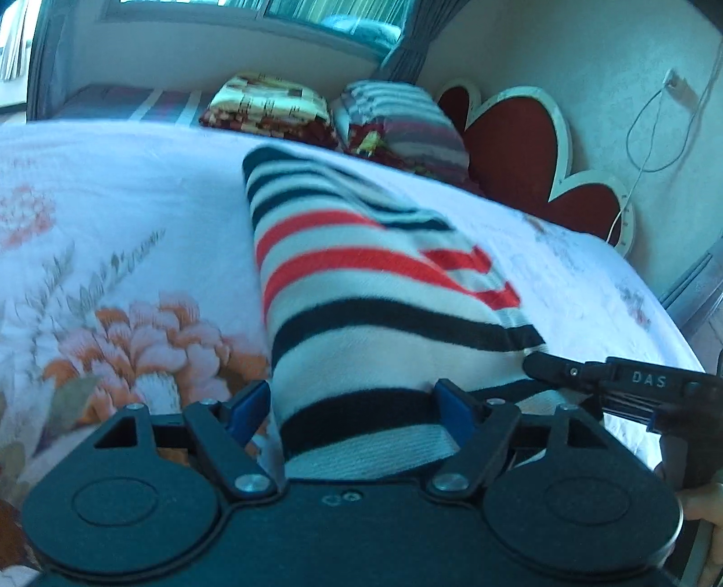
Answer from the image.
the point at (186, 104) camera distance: 113cm.
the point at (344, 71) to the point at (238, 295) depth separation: 126cm.
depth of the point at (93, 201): 21cm.
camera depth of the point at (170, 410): 14cm.
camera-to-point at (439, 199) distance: 47cm.
